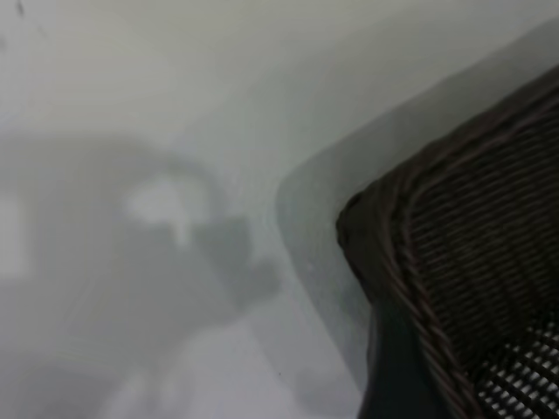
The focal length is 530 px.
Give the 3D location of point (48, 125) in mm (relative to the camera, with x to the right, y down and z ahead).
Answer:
(-124, -48, 284)

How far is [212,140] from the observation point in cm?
31.4

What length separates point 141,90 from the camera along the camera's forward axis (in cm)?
30.1

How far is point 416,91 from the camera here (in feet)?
1.205

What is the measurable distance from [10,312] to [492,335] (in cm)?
29.8

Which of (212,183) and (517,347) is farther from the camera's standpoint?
(517,347)

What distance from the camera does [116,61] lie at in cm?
29.7

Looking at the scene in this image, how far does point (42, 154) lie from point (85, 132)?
0.081 ft

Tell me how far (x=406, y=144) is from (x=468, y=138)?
0.362 ft

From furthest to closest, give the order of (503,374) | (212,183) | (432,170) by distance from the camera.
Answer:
(503,374), (212,183), (432,170)

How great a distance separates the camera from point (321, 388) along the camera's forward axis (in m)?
0.334

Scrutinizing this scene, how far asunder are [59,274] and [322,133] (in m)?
0.174

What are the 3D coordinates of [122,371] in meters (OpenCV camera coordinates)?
(-0.088, 0.084, 0.292)

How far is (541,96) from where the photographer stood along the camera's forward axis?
0.268m

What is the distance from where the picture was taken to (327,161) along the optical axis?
341 millimetres

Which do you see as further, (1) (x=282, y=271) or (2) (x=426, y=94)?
(2) (x=426, y=94)

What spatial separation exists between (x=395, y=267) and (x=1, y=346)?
200 millimetres

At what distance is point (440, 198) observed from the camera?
349mm

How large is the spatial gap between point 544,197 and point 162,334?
278 millimetres

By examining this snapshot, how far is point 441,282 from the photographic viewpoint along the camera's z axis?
1.161ft

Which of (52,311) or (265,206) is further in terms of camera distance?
(265,206)

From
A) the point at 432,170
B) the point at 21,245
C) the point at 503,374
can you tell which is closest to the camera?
the point at 432,170

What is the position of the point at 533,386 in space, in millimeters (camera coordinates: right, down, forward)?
(158, 109, 345)
